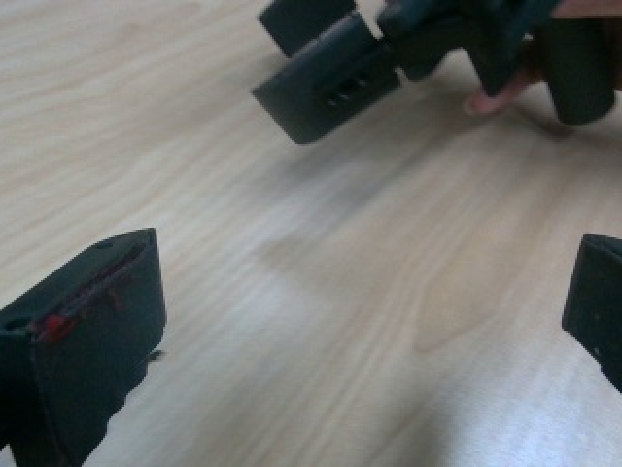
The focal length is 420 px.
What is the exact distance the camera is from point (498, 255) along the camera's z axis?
6.14 inches

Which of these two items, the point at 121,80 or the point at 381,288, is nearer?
the point at 381,288

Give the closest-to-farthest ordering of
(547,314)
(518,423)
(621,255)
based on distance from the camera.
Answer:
(621,255)
(518,423)
(547,314)

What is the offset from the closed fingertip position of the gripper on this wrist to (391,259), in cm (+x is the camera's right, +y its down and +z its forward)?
(1.6, 0.2, 3.8)

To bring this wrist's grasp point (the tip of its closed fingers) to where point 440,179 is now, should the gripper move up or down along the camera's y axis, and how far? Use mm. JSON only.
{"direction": "up", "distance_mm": 30}

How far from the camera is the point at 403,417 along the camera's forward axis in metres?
0.118

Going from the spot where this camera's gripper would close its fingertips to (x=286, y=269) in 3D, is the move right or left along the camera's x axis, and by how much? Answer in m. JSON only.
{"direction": "left", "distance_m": 0.022}

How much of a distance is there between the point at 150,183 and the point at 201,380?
0.082 metres

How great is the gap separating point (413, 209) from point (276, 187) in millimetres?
55

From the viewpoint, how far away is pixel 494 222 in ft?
0.544

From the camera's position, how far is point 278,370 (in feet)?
0.407

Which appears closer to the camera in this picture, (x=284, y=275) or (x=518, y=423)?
(x=518, y=423)

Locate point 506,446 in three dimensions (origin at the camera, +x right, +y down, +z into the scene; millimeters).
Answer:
(54, 59, 115)

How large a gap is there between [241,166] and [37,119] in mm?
93

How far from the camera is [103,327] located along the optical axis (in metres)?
0.067

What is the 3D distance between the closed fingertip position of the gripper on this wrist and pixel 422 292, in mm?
42

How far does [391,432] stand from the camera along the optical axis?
0.115m

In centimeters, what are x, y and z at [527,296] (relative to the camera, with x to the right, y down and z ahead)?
(7.6, 2.2, 14.5)

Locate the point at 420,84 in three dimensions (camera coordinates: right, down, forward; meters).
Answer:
(0.059, -0.080, 0.224)

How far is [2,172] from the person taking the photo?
6.52 inches

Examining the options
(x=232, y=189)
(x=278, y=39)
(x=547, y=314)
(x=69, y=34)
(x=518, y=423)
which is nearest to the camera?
(x=518, y=423)

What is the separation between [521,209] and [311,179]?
3.45 inches

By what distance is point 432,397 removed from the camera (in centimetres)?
12.2

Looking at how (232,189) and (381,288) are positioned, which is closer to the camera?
(381,288)

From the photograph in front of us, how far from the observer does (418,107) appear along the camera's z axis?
0.211 m

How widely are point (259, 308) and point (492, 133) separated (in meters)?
0.144

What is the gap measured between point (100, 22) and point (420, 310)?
23.6 centimetres
